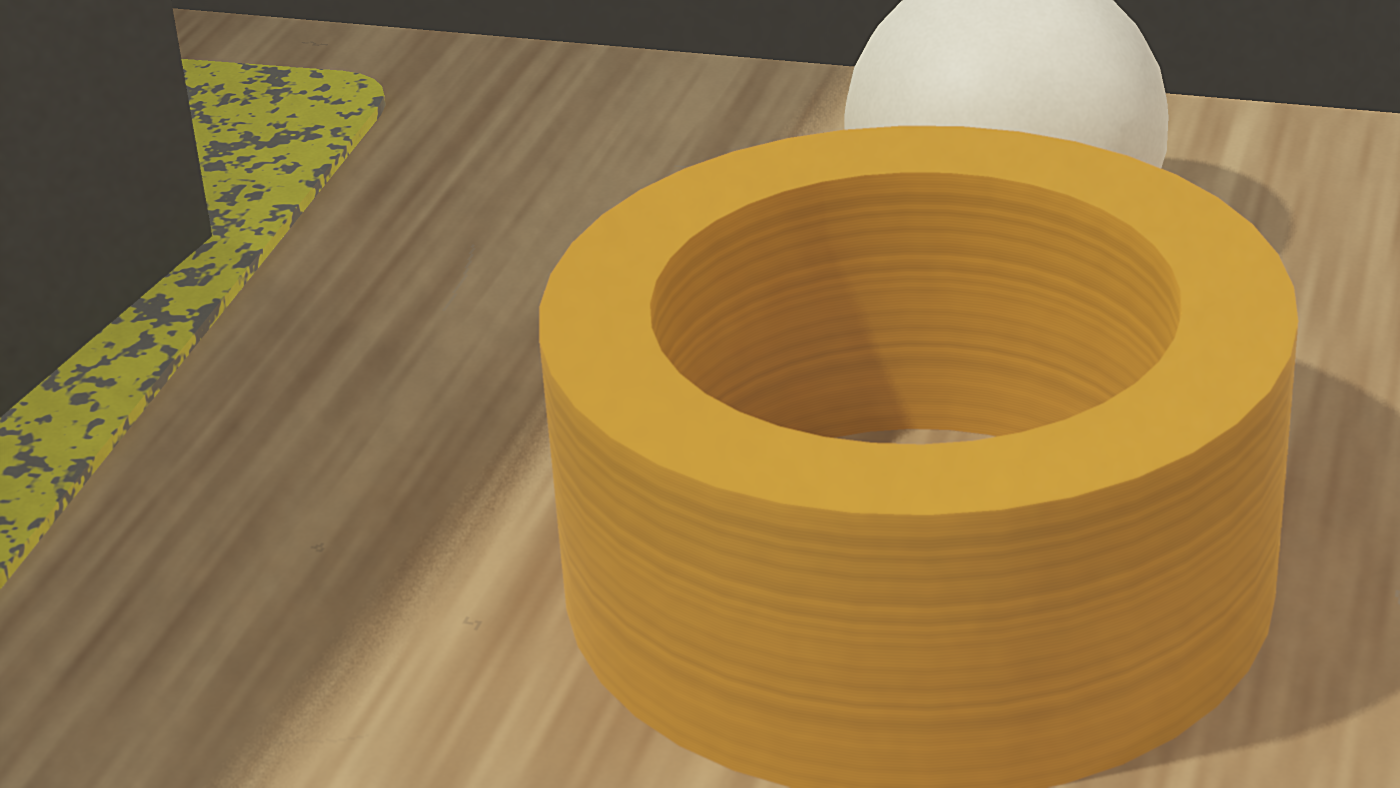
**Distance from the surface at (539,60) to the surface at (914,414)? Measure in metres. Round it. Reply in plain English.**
The Euclidean distance from the surface at (914,414) to the surface at (539,60) measures 0.16 metres.

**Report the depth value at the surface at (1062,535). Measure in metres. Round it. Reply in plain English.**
The surface at (1062,535) has a depth from the camera of 0.34 metres.

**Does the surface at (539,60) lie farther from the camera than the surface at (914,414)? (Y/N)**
Y.

